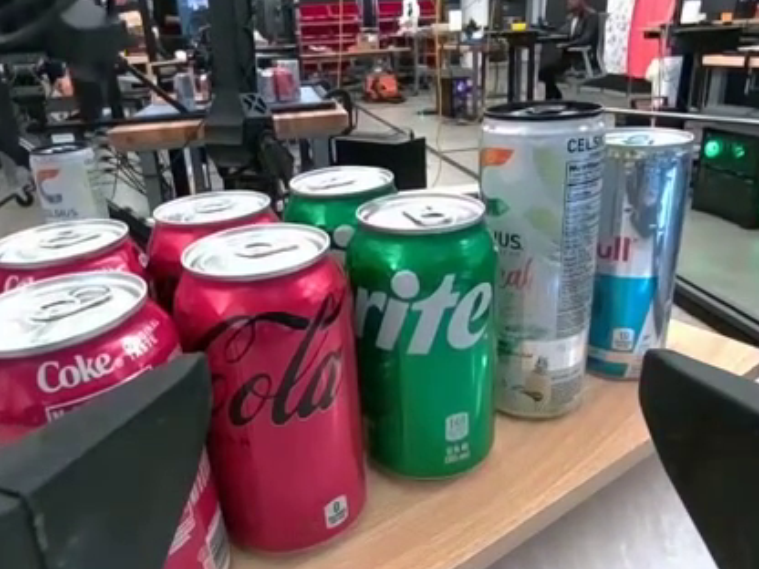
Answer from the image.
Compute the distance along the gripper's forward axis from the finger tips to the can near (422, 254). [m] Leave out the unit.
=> 0.127
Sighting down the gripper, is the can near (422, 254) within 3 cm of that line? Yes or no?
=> yes
